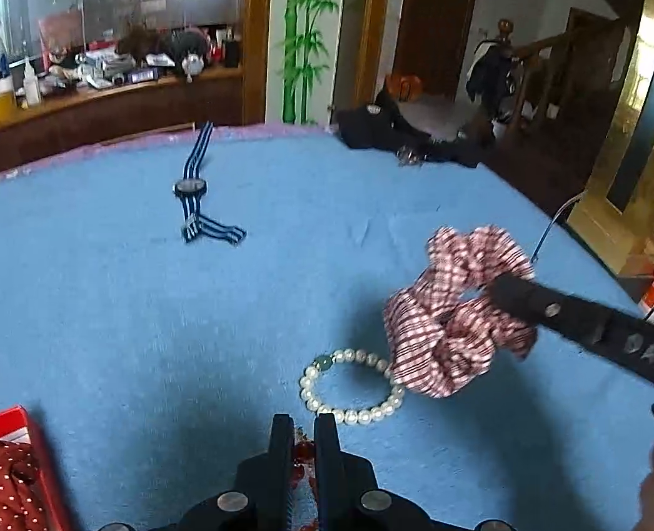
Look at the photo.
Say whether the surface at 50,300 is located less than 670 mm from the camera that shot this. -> yes
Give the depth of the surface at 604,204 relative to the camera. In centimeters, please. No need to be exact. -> 162 cm
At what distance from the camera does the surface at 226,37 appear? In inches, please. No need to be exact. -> 27 in
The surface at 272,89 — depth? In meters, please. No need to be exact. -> 0.91 m
